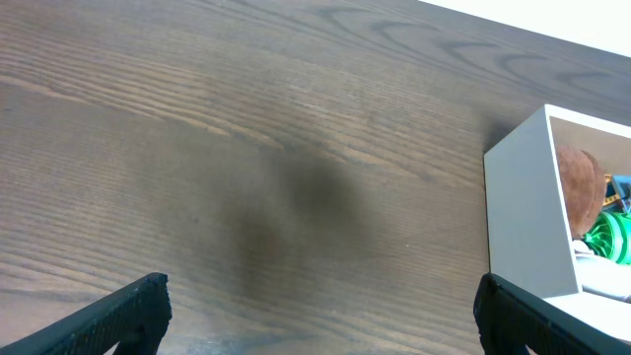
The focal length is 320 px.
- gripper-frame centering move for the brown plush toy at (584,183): Right: 252 mm, down: 64 mm.
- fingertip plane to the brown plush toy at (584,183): 197 mm.
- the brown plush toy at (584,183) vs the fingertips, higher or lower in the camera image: Higher.
